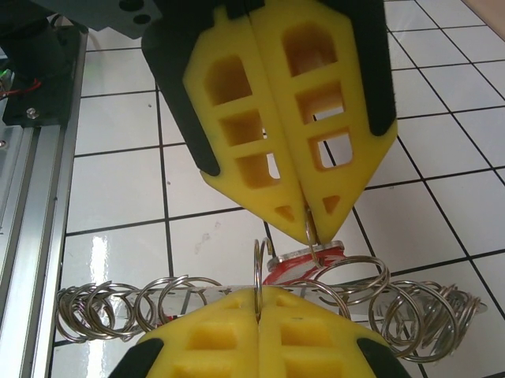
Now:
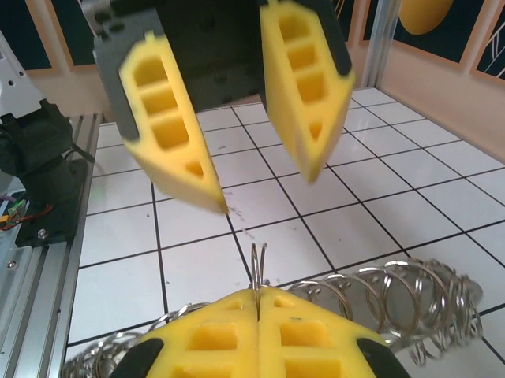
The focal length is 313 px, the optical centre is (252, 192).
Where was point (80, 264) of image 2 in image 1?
[76, 152]
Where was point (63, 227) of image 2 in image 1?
[55, 108]
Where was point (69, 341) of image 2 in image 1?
[68, 231]
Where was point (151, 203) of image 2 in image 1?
[153, 91]
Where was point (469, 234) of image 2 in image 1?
[496, 173]
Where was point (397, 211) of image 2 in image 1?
[426, 138]
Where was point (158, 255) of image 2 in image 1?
[162, 152]
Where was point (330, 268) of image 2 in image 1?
hidden
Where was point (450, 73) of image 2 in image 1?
out of view
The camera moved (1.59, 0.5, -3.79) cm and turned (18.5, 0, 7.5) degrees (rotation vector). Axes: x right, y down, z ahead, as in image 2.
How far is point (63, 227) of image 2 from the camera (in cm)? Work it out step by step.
Same point in image 1: (55, 108)
Lens distortion: small
With the camera's turn undone = (55, 108) rotated by (-18.5, 0, -7.5) degrees = (56, 236)
Parallax in y = 236 - 227 = 9 px, too small to triangulate
Depth by eye: about 42.3 cm
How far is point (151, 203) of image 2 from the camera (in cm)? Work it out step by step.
Same point in image 1: (153, 91)
Lens distortion: small
With the camera's turn undone = (153, 91) rotated by (-18.5, 0, -7.5) degrees = (152, 208)
Parallax in y = 208 - 203 = 5 px, too small to triangulate
Depth by eye: about 47.5 cm
